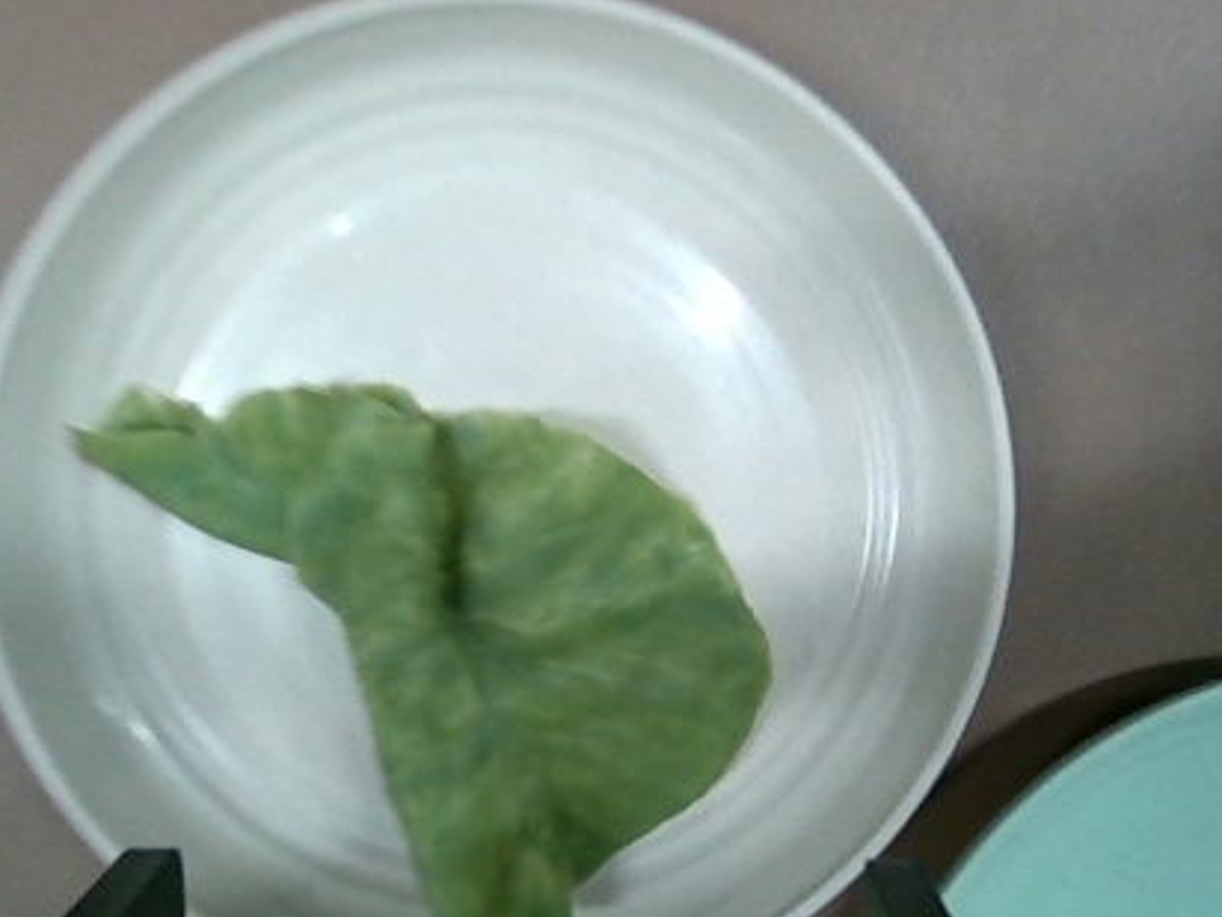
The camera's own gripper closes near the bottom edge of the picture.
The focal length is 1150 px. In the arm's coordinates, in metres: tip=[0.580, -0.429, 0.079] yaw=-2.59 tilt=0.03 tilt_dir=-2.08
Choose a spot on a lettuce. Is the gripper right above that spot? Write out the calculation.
Lettuce: at (499, 645)
Going straight down, the gripper lands at: (537, 767)
Offset right in the image ≈ -0.007 m
Offset up in the image ≈ 0.025 m
Image right, in the arm's axes = (cos(yaw), sin(yaw)) = (cos(-2.59), sin(-2.59)) = (-0.852, -0.524)
Image up, in the arm's axes = (-sin(yaw), cos(yaw)) = (0.524, -0.852)
Move = offset right · image right + offset up · image up = -0.007 · (-0.852, -0.524) + 0.025 · (0.524, -0.852) = (0.019, -0.018) m
Goal = tip + move = (0.580, -0.429) + (0.019, -0.018) = (0.599, -0.447) m
Length of the move = √(0.019² + (-0.018)²) = 0.026 m
Lined up (within 0.02 m)? 0.026 ≥ 0.02, so no
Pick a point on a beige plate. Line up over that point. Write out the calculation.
Beige plate: at (529, 200)
Going straight down, the gripper lands at: (537, 767)
Offset right in the image ≈ 0.001 m
Offset up in the image ≈ 0.113 m
Image right, in the arm's axes = (cos(yaw), sin(yaw)) = (cos(-2.59), sin(-2.59)) = (-0.852, -0.524)
Image up, in the arm's axes = (-sin(yaw), cos(yaw)) = (0.524, -0.852)
Move = offset right · image right + offset up · image up = 0.001 · (-0.852, -0.524) + 0.113 · (0.524, -0.852) = (0.058, -0.097) m
Goal = tip + move = (0.580, -0.429) + (0.058, -0.097) = (0.638, -0.526) m
Length of the move = √(0.058² + (-0.097)²) = 0.113 m
Lined up before the move (within 0.02 m)? 0.113 ≥ 0.02, so no
